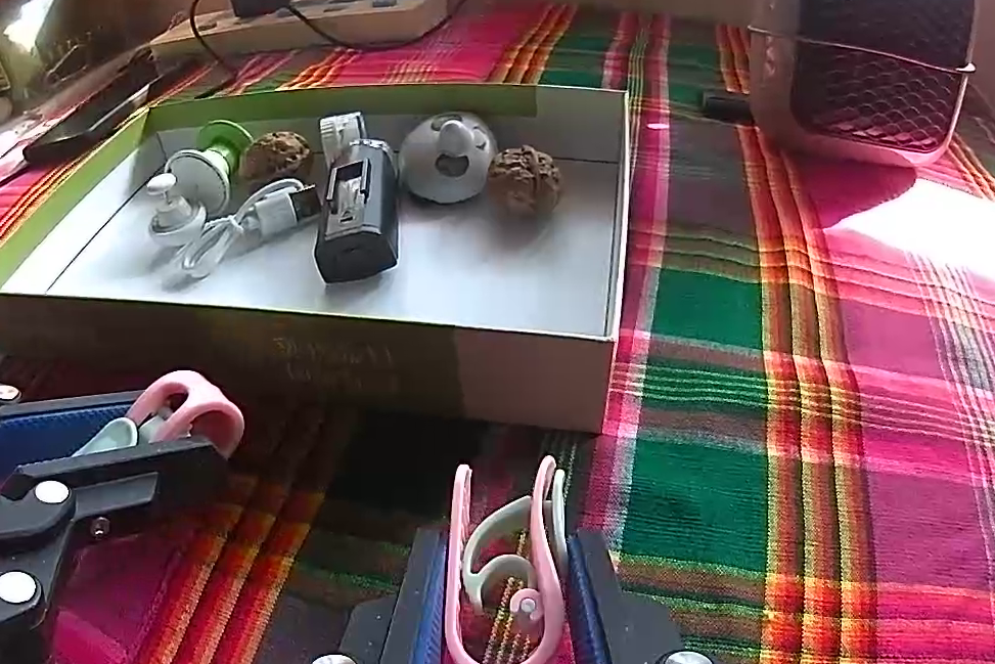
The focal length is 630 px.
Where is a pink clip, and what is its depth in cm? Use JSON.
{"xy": [184, 399], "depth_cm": 14.2}
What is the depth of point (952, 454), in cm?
15.5
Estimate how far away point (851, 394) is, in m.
0.171
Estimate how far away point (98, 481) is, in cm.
11.2
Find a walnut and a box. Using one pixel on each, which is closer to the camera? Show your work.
Walnut: at (525, 177), depth ≈ 21.5 cm
Box: at (473, 335), depth ≈ 14.7 cm
Compare the depths: 14.7 < 21.5
Closer: box
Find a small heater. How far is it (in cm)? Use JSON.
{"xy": [865, 11], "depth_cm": 20.7}
